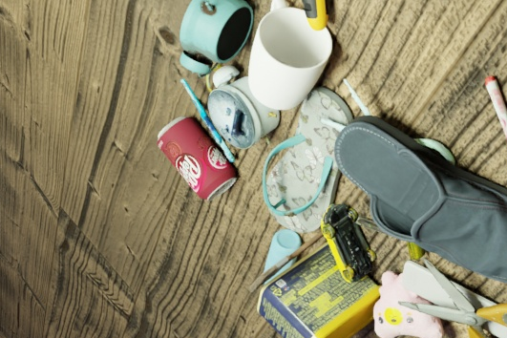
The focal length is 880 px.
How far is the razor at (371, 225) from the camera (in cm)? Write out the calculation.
Opposite edges: (357, 216), (422, 257)
Physical size across the view ≈ 9.2 cm
Size in pixels = √((422 − 357)² + (257 − 216)²) = 77 px
Distance from the camera = focal length × physical size ÷ size in pixels = 880 × 9.2 ÷ 77 = 105.1 cm
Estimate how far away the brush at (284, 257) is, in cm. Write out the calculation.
Opposite edges: (250, 292), (315, 234)
Physical size across the view ≈ 11.0 cm
Size in pixels = √((315 − 250)² + (292 − 234)²) = 87 px
Distance from the camera = focal length × physical size ÷ size in pixels = 880 × 11.0 ÷ 87 = 111.3 cm
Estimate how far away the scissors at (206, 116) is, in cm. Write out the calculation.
Opposite edges: (181, 78), (232, 162)
Physical size across the view ≈ 13.0 cm
Size in pixels = √((232 − 181)² + (162 − 78)²) = 98 px
Distance from the camera = focal length × physical size ÷ size in pixels = 880 × 13.0 ÷ 98 = 116.7 cm
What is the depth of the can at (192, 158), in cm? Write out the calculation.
Opposite edges: (170, 122), (224, 192)
Physical size across the view ≈ 12.4 cm
Size in pixels = √((224 − 170)² + (192 − 122)²) = 88 px
Distance from the camera = focal length × physical size ÷ size in pixels = 880 × 12.4 ÷ 88 = 124.0 cm
